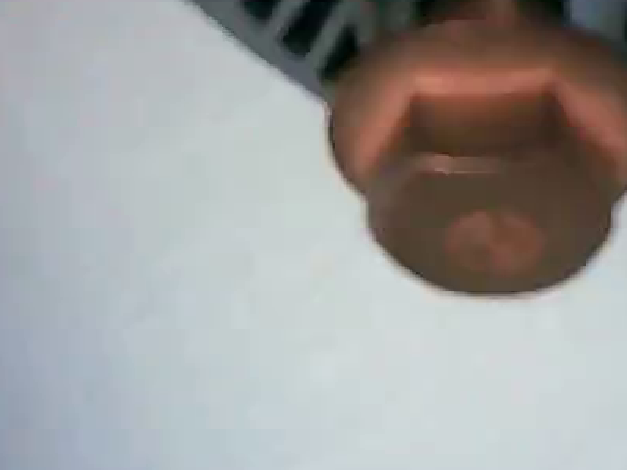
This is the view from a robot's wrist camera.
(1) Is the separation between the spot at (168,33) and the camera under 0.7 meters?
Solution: yes
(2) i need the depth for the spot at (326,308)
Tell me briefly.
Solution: 0.30 meters or so.
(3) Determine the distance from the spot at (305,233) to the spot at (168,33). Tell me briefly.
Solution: About 0.11 meters.
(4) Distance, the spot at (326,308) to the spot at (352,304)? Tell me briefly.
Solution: Approximately 0.01 meters.
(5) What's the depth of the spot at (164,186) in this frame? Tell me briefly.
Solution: About 0.32 meters.
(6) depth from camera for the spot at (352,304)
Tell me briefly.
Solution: 0.30 meters or so.
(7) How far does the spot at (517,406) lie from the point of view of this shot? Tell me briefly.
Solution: Roughly 0.29 meters.
